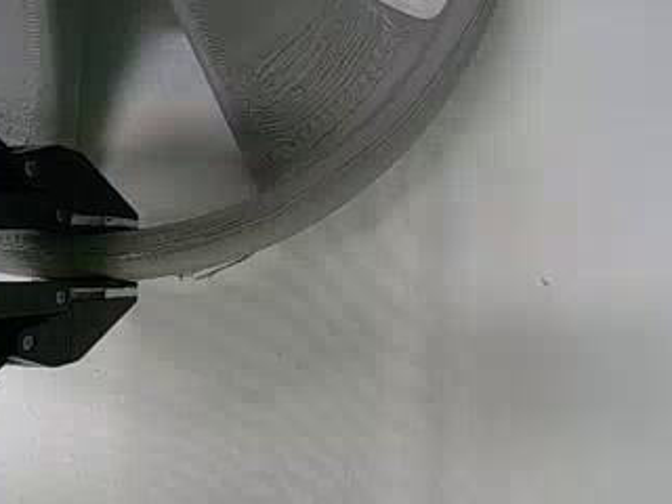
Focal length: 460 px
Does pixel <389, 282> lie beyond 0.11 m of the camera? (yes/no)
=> Yes
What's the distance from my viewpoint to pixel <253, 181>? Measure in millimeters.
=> 172 mm
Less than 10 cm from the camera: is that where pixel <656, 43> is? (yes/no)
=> No
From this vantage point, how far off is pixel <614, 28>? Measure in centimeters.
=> 19.6 cm
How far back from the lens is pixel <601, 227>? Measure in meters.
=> 0.195 m
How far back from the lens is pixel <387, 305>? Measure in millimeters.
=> 192 mm
